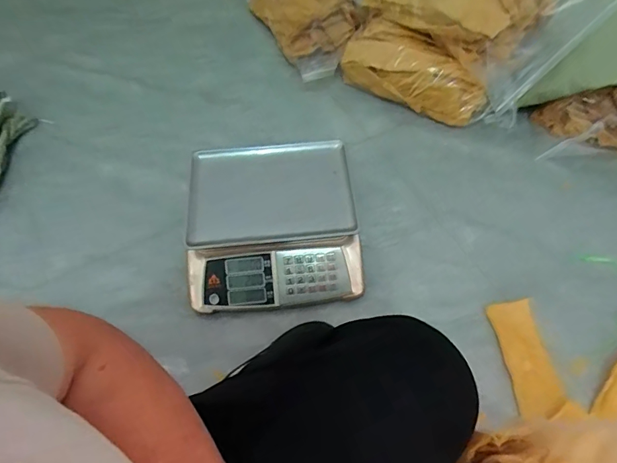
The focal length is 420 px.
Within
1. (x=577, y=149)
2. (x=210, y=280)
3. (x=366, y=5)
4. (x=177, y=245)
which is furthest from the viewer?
(x=366, y=5)

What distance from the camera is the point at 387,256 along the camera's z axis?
0.880 m

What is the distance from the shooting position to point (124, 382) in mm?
300

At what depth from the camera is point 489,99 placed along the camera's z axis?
100.5 centimetres

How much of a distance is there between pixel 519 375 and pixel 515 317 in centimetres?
10.4

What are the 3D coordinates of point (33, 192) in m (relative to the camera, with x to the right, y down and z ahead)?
(-0.678, -0.097, 1.062)

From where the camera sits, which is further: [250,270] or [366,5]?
[366,5]

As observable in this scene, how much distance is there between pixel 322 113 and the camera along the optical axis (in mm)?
1131

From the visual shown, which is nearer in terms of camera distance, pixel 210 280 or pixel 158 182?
pixel 210 280

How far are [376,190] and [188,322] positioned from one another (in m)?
0.497

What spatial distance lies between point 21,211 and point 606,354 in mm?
1297

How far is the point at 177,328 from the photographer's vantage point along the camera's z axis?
0.852 meters

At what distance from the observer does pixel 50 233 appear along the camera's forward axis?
1.000 meters

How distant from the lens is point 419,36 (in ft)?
3.388

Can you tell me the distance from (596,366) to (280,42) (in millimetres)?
1122

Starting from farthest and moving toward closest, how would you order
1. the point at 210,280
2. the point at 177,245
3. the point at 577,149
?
the point at 577,149 > the point at 177,245 > the point at 210,280

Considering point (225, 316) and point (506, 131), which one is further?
point (506, 131)

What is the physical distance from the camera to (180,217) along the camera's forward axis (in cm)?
95.0

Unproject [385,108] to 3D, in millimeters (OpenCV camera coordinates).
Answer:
(211, -335, 1130)

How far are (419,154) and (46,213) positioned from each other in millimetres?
922

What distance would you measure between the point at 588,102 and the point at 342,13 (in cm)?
66.4

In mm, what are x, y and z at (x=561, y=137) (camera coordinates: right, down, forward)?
(641, -237, 1038)

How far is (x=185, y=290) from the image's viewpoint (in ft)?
2.855
